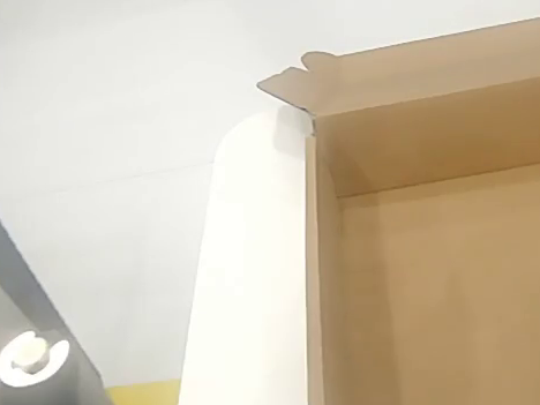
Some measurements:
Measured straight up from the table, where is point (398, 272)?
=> Its height is 0.000 m.
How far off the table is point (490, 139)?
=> It's 0.029 m up.
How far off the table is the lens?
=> It's 0.317 m up.
